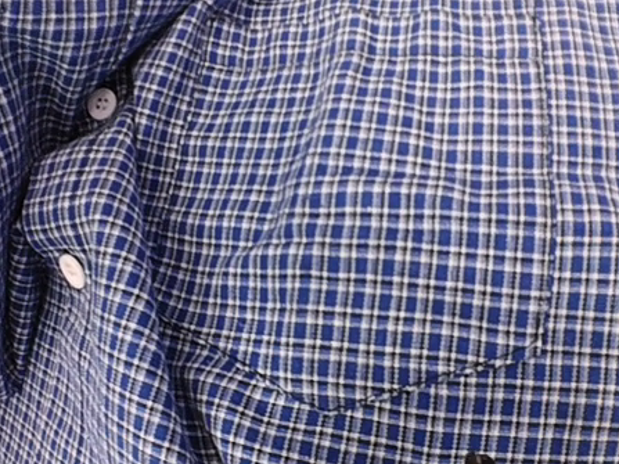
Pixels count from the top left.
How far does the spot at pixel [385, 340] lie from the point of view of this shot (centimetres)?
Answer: 12.3 centimetres
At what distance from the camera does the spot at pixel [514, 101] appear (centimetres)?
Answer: 13.2 centimetres
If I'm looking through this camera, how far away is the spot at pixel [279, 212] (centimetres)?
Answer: 14.5 centimetres
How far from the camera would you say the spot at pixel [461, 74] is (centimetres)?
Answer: 14.0 centimetres
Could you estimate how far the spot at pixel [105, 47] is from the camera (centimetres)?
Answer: 15.1 centimetres
